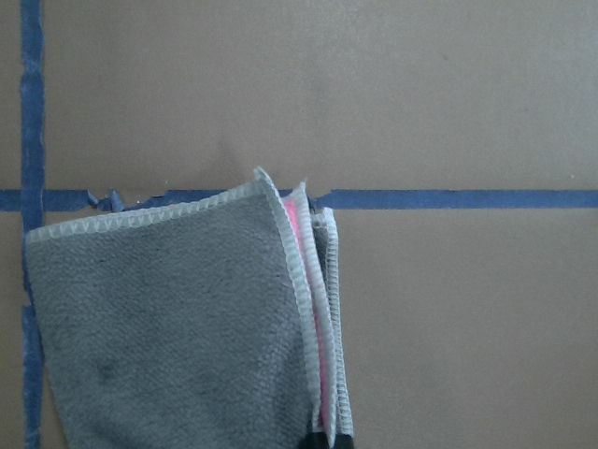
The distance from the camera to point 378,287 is 23 cm.
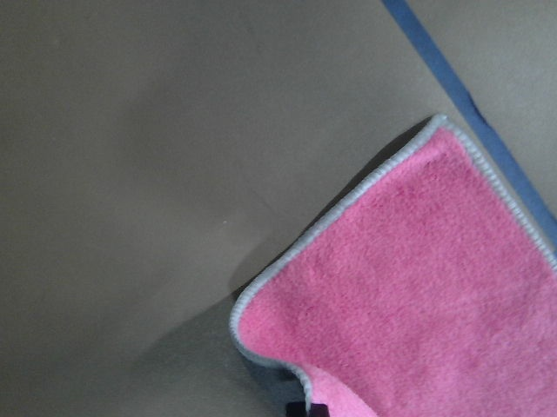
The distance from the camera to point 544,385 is 25 cm.
